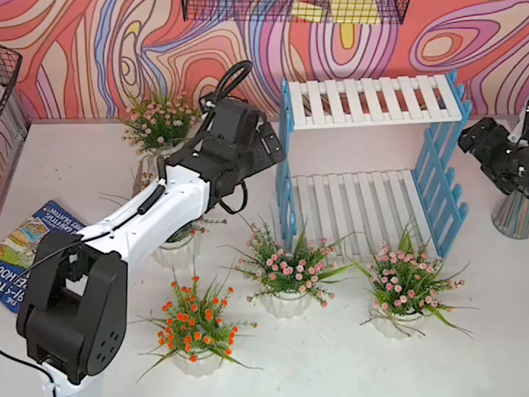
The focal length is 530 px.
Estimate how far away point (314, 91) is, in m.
0.89
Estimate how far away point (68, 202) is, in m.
1.07
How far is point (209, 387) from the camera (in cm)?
86.1
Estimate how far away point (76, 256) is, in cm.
53.8
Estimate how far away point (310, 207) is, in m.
1.06
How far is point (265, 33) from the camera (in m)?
1.10
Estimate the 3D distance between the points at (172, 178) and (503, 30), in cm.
82.7
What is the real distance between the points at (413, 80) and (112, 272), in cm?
63.1
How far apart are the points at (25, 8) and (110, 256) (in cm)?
72.9
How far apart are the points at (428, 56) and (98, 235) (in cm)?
86.6
